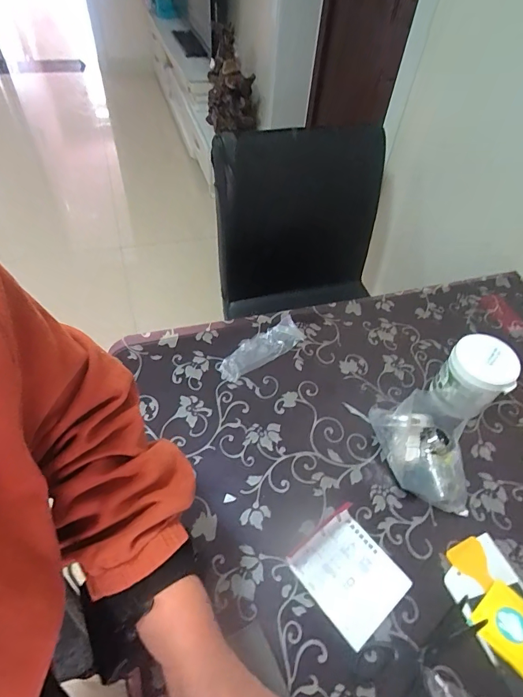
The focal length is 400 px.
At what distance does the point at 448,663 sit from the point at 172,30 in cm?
295.8

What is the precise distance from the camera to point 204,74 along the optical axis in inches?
79.38

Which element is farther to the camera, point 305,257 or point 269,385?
point 305,257

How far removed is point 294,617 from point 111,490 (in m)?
0.271

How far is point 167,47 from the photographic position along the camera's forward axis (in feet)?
7.722

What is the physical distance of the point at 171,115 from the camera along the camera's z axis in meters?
2.507

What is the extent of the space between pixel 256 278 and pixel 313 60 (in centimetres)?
77.6

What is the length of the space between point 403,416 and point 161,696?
39.2 cm

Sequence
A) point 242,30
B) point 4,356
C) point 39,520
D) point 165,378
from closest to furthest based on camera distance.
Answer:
point 4,356, point 39,520, point 165,378, point 242,30

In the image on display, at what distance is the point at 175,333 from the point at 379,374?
1.086 ft

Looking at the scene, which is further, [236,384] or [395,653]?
[236,384]

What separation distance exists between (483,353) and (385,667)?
38.3 cm

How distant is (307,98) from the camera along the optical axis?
154.1cm

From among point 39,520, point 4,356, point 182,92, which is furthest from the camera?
point 182,92

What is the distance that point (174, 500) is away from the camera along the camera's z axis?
307mm

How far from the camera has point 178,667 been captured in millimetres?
267

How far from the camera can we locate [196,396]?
58.7cm

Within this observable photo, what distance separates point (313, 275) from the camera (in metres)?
1.176

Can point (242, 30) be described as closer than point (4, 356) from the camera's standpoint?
No

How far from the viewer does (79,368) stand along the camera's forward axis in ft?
0.971

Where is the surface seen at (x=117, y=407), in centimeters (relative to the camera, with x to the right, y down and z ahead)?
(-11.0, 4.5, 30.9)

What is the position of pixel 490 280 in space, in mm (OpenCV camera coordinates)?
(468, -138, 825)

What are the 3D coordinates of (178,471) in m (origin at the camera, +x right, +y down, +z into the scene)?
(-0.067, 0.099, 0.326)
